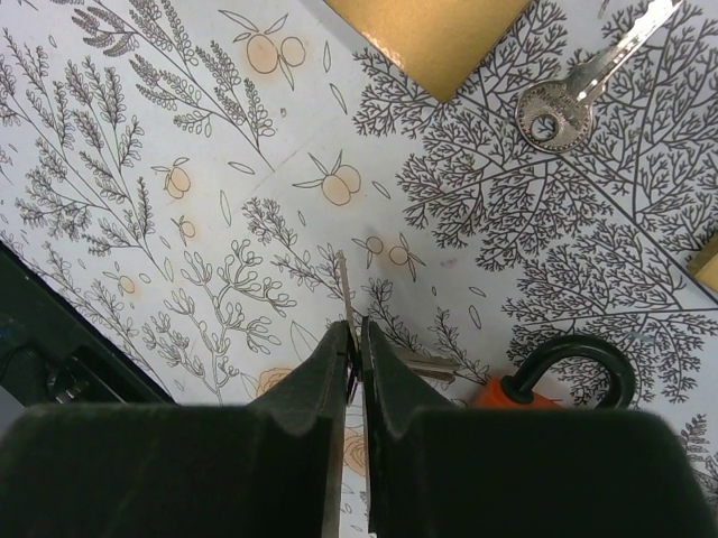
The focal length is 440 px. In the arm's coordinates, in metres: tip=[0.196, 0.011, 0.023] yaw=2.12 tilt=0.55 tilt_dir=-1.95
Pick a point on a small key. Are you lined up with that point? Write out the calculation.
Small key: at (554, 105)
Where the gripper would land: (370, 309)
Offset right in the picture ≈ 0.051 m
Offset up in the picture ≈ 0.072 m
Picture right, in the arm's axes = (cos(yaw), sin(yaw)) = (cos(2.12), sin(2.12)) = (-0.522, 0.853)
Picture up, in the arm's axes = (-sin(yaw), cos(yaw)) = (-0.853, -0.522)
Move = offset right × picture right + offset up × picture up = 0.051 × (-0.522, 0.853) + 0.072 × (-0.853, -0.522) = (-0.088, 0.006) m
Goal = tip + move = (0.196, 0.011) + (-0.088, 0.006) = (0.108, 0.017) m
Length of the move = √((-0.088)² + 0.006²) = 0.088 m
Lined up (within 0.02 m)? 0.088 ≥ 0.02, so no
